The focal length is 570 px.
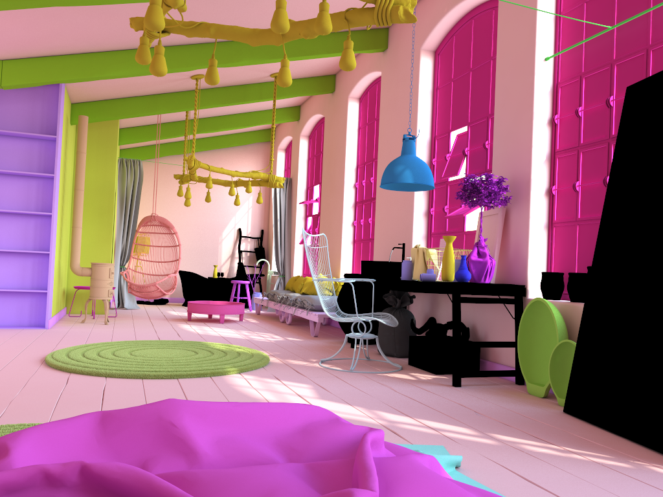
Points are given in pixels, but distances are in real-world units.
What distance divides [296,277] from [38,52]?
5.11 metres

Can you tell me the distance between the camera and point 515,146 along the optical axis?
4993mm

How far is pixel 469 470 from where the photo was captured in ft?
8.36

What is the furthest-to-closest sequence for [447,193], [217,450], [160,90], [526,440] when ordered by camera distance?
[160,90] > [447,193] > [526,440] > [217,450]

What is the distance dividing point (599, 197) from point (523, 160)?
2.49ft

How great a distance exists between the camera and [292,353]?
5898 mm

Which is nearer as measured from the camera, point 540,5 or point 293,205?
point 540,5

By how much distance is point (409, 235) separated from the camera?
677cm

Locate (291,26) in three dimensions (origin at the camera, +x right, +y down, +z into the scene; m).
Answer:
(-0.26, -1.45, 3.64)

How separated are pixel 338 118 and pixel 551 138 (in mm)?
4915

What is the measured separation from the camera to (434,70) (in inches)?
268

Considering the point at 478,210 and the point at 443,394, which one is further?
the point at 478,210

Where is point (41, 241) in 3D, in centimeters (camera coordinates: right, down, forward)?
(-359, -17, 712)

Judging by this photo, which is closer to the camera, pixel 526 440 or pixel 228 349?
pixel 526 440

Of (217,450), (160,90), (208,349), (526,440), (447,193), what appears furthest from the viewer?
(160,90)

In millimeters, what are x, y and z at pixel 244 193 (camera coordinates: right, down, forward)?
(-2012, -1432, 13264)

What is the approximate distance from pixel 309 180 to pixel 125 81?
444 cm

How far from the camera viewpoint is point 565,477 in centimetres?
252

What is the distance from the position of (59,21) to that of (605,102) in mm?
4887

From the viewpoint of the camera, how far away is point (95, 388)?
384 centimetres

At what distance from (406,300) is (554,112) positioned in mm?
2312

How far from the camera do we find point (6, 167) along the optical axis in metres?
7.00

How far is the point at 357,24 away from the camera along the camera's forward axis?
337 cm
